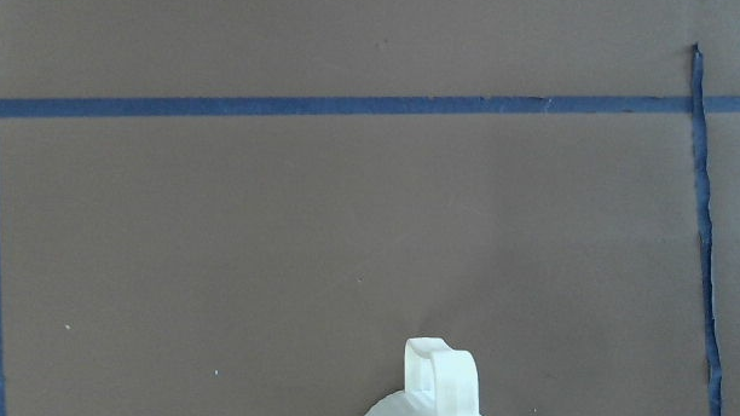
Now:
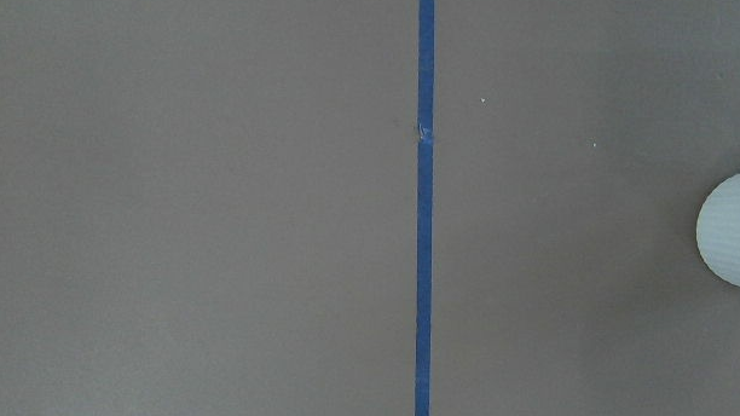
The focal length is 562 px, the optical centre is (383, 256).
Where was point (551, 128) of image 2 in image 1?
[160, 356]
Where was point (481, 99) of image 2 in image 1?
[65, 327]
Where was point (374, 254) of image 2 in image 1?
out of view
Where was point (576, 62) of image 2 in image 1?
[185, 274]
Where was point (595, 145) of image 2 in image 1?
[217, 373]
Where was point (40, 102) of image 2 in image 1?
out of view
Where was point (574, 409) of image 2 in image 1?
out of view
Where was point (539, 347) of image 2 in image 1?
out of view
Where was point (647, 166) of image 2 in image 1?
[285, 392]
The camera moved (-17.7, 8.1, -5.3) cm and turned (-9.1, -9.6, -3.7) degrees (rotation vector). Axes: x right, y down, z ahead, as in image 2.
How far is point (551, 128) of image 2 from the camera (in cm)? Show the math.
Match in image 1: (160, 356)
Lens distortion: small
Corrected for the turn = (160, 356) rotated by (9.1, 9.6, 3.7) degrees = (263, 252)
Disparity in x = 263 - 551 = -288 px
Pixels from centre = 263 - 383 = -120 px
Depth = (focal length × move right - pixels from centre × move ahead) / disparity = (562 × (-17.7) - (-120) × (-5.3)) / (-288) = (-9947.4 - 636) / (-288) = -10583.4 / (-288) = 36.7 cm
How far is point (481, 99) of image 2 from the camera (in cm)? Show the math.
Match in image 1: (65, 327)
Lens distortion: small
Corrected for the turn = (65, 327) rotated by (9.1, 9.6, 3.7) degrees = (180, 219)
Disparity in x = 180 - 481 = -301 px
Pixels from centre = 180 - 383 = -203 px
Depth = (focal length × move right - pixels from centre × move ahead) / disparity = (562 × (-17.7) - (-203) × (-5.3)) / (-301) = (-9947.4 - 1075.9) / (-301) = -11023.3 / (-301) = 36.6 cm
